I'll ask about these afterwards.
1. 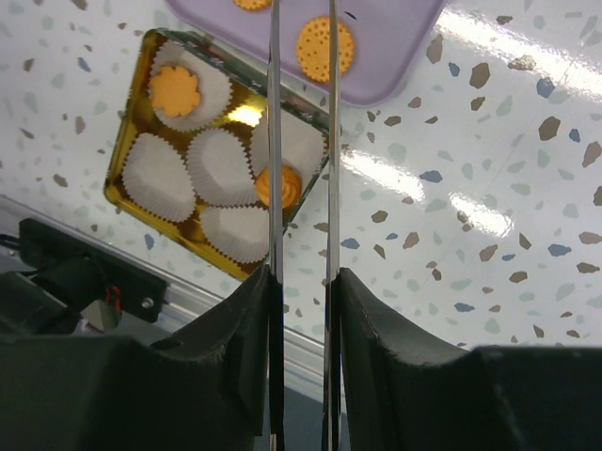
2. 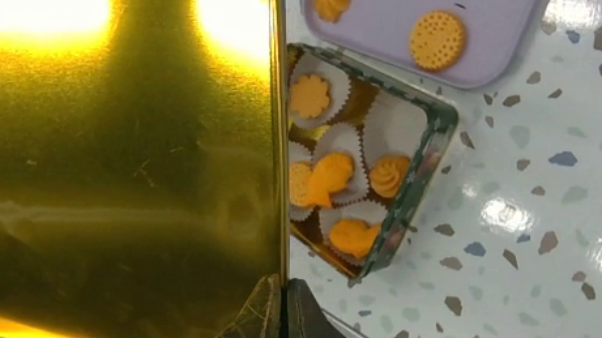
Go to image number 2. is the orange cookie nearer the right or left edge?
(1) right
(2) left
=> 1
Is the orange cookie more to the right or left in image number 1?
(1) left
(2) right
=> 1
